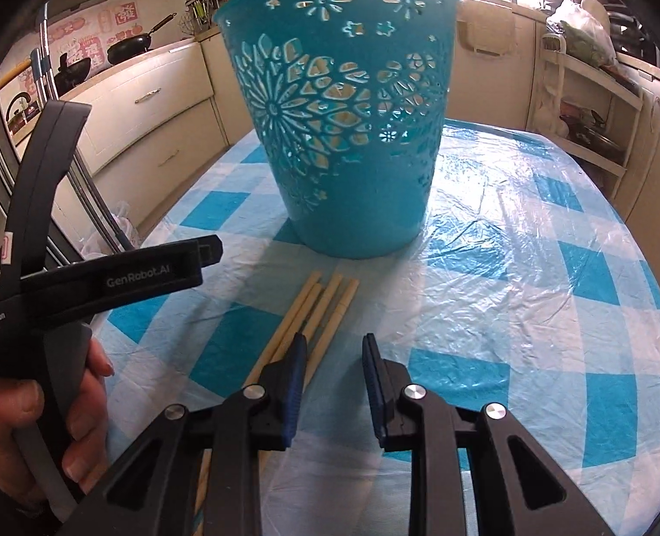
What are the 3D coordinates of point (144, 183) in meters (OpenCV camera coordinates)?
(-0.814, -0.378, 0.911)

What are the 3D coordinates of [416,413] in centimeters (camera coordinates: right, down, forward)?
(2.6, 4.4, 6.9)

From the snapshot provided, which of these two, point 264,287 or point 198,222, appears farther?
point 198,222

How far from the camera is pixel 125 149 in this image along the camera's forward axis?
75.5 centimetres

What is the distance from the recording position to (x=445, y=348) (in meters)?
0.12

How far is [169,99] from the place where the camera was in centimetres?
85.0

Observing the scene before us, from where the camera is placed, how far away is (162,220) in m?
0.24

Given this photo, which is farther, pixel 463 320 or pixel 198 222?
pixel 198 222

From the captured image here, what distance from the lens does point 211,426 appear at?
0.07 metres

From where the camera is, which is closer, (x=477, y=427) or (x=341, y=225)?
(x=477, y=427)

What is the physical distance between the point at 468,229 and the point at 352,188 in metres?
0.10

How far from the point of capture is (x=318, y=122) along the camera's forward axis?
9.9 cm

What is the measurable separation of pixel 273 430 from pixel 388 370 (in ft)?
0.15

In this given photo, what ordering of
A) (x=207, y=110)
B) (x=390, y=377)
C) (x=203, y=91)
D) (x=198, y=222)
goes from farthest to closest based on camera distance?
(x=207, y=110) > (x=203, y=91) > (x=198, y=222) > (x=390, y=377)

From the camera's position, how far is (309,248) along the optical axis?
181 mm

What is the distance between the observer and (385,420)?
0.223 feet

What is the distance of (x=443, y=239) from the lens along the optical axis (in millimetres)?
171

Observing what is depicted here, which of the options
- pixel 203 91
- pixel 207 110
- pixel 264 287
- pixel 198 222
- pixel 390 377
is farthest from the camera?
pixel 207 110

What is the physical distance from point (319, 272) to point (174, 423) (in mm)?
121

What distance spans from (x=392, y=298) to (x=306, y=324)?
0.05 metres

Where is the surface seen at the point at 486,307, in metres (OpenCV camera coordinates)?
(0.089, 0.022, 0.132)

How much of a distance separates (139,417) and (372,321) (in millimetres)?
151

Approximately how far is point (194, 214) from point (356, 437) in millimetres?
236
